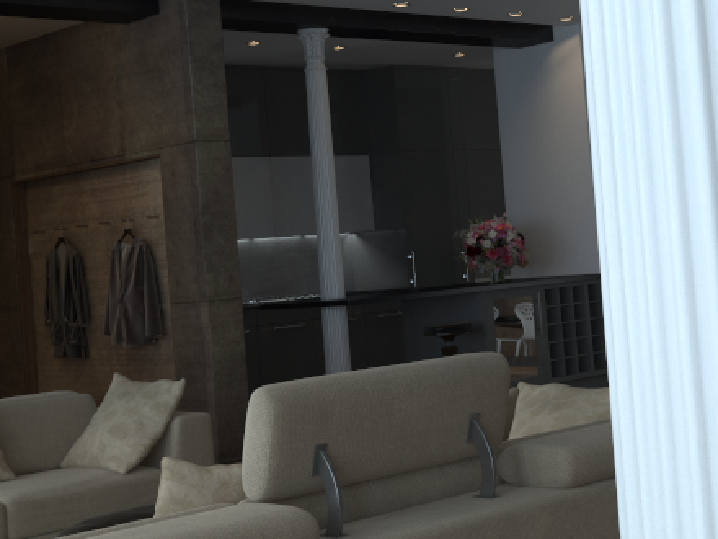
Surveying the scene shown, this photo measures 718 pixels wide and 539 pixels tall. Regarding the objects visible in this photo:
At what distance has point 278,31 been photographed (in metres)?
10.5

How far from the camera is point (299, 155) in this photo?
13.2 metres

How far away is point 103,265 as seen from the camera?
33.7 ft

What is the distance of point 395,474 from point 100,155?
268 inches

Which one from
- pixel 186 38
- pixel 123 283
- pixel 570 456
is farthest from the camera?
pixel 123 283

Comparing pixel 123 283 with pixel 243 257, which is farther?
pixel 243 257

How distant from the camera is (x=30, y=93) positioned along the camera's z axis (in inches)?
422

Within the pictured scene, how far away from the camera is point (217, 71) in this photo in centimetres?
932

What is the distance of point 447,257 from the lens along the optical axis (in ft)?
45.2

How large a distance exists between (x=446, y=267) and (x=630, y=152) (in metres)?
12.8

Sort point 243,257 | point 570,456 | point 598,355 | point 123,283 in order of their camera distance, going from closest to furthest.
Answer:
point 570,456 → point 123,283 → point 598,355 → point 243,257

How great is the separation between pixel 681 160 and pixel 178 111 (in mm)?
8556

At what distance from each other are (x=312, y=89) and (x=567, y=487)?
7074mm

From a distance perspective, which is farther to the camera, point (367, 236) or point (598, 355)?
point (367, 236)

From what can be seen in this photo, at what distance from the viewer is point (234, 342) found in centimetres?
931

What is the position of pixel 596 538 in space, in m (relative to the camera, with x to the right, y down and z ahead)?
(0.60, 0.68, 3.67)

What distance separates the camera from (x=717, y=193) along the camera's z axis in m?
0.90

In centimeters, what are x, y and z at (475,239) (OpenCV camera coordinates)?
(92, -24, 1136)

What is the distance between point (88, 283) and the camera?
34.3 feet

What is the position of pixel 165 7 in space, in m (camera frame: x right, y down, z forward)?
(-1.24, -1.69, 9.35)

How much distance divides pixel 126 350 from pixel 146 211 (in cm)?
100

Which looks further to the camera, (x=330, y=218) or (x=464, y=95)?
(x=464, y=95)

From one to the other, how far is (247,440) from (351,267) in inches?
422
